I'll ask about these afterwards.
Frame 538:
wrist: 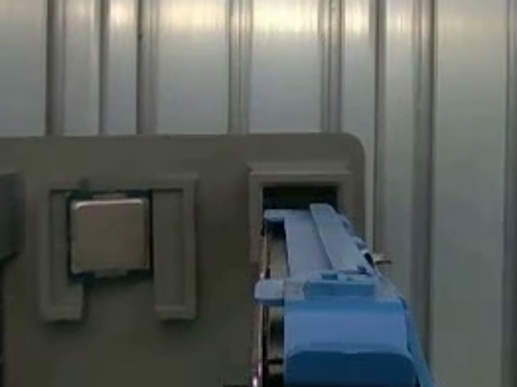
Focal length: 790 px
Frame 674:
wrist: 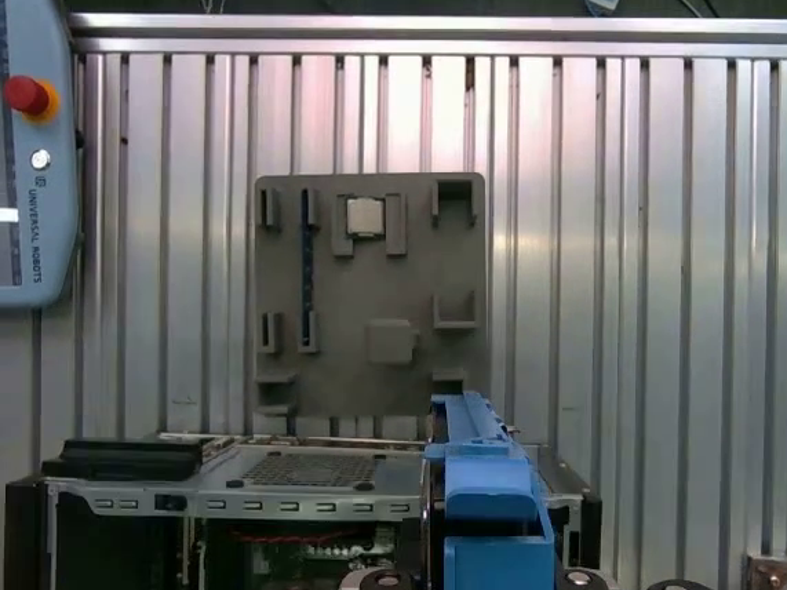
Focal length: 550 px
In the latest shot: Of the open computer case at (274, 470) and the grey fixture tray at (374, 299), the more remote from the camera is the grey fixture tray.
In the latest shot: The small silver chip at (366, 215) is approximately 0.031 meters in width.
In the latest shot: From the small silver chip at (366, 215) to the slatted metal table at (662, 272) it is 0.273 meters.
